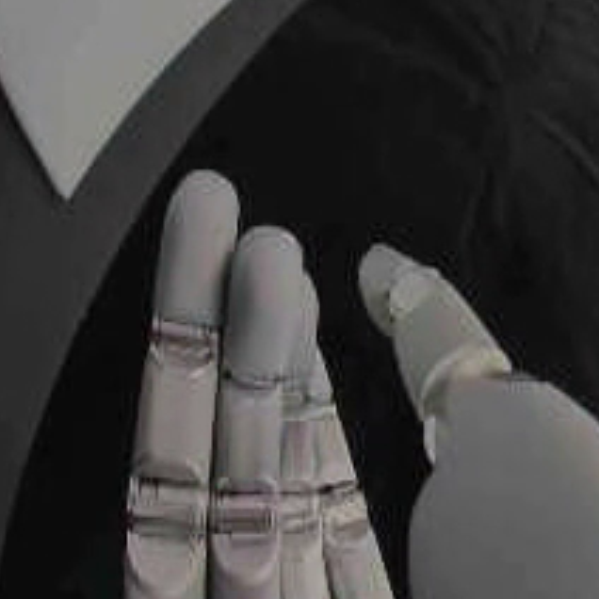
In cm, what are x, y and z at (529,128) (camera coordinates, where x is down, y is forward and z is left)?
(-36.9, 80.0, -53.0)

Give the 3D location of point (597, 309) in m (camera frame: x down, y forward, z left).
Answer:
(-0.018, 0.719, -0.698)

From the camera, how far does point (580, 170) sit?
81.3cm

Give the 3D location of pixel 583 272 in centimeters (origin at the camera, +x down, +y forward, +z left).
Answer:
(-8.7, 73.6, -65.8)

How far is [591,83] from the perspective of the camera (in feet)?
3.047

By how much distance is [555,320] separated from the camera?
2.252 feet

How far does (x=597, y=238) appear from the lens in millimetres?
772

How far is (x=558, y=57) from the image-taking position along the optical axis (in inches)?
35.83

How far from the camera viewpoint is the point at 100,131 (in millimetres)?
160

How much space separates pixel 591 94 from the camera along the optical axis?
0.913 meters

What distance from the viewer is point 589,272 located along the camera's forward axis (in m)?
0.739

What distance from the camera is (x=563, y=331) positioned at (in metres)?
0.685
